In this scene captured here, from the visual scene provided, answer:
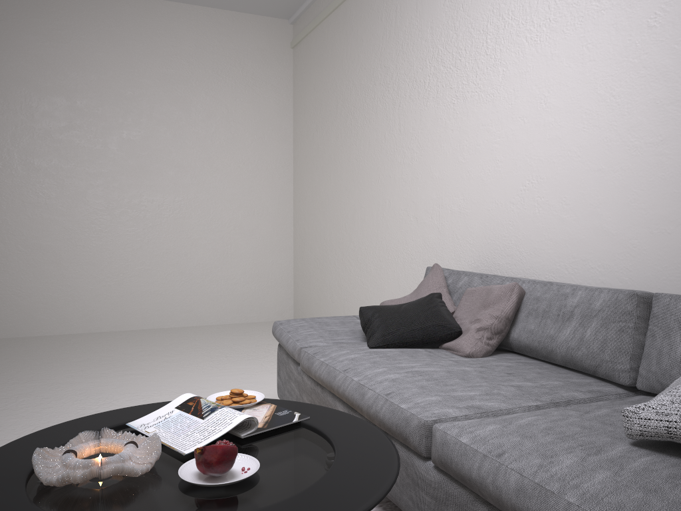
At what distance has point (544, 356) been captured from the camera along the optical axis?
90.5 inches

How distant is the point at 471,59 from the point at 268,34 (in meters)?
3.48

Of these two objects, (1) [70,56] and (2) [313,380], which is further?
(1) [70,56]

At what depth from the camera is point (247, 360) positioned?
4.40 meters

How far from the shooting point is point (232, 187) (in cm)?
609

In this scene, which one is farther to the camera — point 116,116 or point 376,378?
point 116,116

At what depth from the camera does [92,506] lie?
1.10 meters

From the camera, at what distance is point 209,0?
18.9 ft

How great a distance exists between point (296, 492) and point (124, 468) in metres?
0.35

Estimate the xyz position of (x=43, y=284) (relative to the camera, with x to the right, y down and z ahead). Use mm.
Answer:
(-2941, 259, 5406)

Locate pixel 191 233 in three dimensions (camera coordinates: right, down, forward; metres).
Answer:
(-1.74, -0.22, 5.94)

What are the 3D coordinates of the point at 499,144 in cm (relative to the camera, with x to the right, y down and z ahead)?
(72, -59, 314)

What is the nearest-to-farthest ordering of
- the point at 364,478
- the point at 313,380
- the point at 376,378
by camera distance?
the point at 364,478 < the point at 376,378 < the point at 313,380

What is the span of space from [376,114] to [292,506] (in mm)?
3758

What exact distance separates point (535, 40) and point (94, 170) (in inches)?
170

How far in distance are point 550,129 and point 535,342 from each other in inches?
42.3

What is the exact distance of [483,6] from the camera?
3259 mm

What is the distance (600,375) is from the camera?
80.8 inches

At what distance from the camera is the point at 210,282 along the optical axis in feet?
19.8

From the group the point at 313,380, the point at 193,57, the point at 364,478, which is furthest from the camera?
the point at 193,57

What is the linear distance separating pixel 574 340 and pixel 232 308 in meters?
4.55

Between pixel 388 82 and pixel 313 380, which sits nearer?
pixel 313 380

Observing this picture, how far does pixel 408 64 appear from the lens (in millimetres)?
4028
